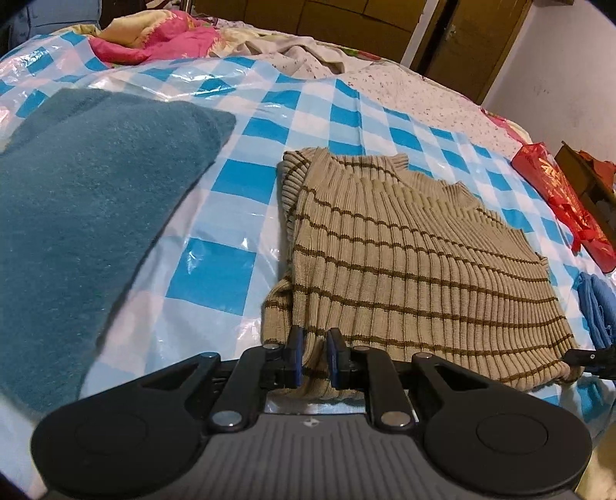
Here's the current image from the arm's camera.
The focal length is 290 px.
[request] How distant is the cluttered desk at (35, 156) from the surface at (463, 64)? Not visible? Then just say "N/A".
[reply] N/A
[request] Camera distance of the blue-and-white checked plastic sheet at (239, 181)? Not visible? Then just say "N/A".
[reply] 25.5 centimeters
